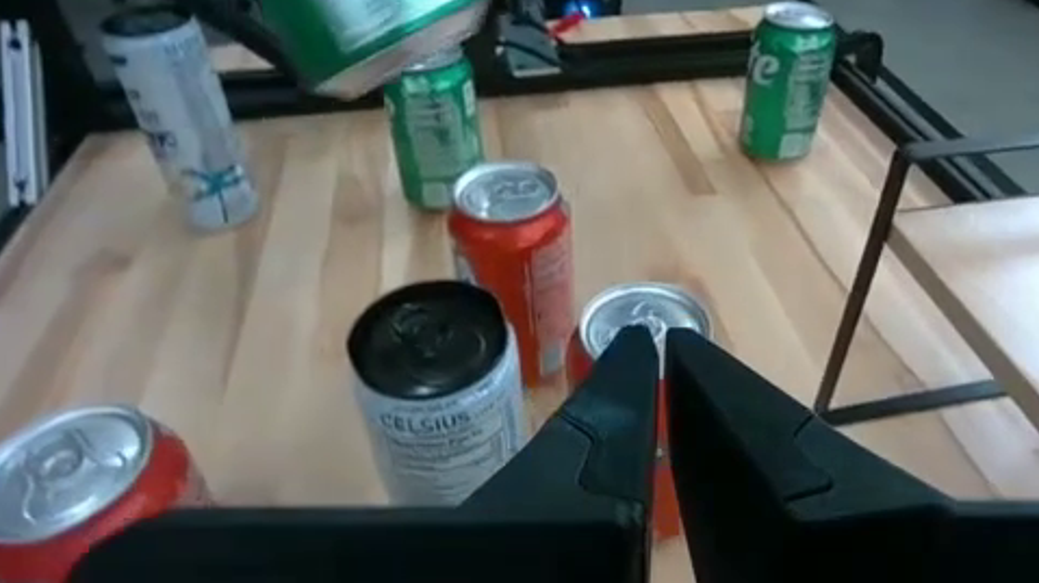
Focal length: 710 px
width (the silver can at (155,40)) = 5.6 cm
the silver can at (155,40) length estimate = 16.0 cm
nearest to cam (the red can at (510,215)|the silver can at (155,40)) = the red can
